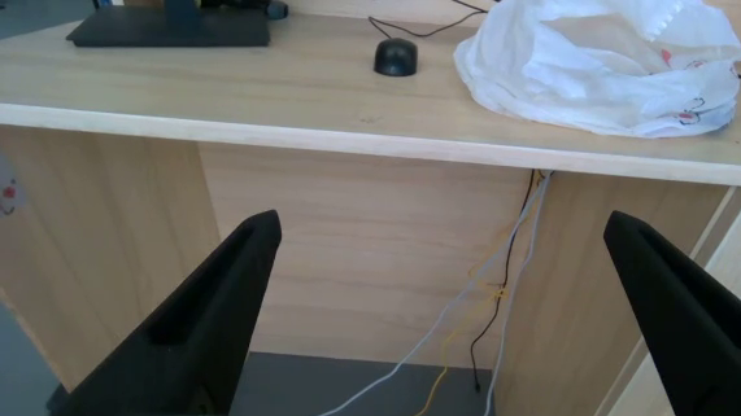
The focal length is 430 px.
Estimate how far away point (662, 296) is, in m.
0.101
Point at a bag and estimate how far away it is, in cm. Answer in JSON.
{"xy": [569, 82], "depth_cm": 32.9}
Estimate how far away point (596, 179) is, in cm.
64.8
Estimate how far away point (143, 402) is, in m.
0.068
